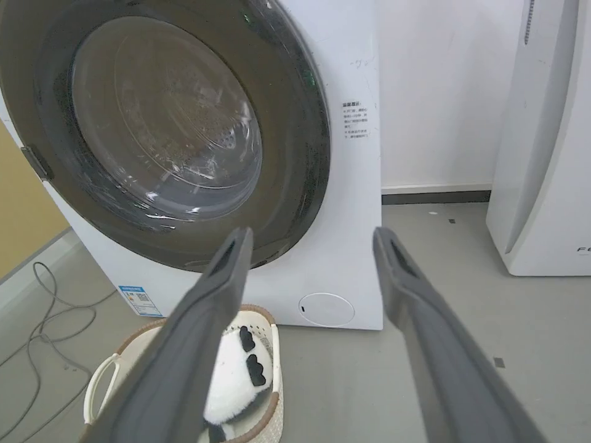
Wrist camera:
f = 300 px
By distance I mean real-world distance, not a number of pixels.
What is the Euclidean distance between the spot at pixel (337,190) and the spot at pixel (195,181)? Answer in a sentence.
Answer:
I'd say 26.7 centimetres.
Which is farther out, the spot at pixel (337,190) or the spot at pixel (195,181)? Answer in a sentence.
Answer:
That would be the spot at pixel (195,181).
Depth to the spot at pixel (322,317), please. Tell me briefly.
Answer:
Approximately 63.3 centimetres.
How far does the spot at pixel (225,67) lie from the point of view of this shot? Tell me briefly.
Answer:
Approximately 40.0 centimetres.
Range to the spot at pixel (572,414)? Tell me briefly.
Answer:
45.8 centimetres, roughly.
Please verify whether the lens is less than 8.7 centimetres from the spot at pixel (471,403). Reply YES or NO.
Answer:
YES
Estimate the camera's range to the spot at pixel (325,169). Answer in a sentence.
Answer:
It's 38.0 centimetres away.
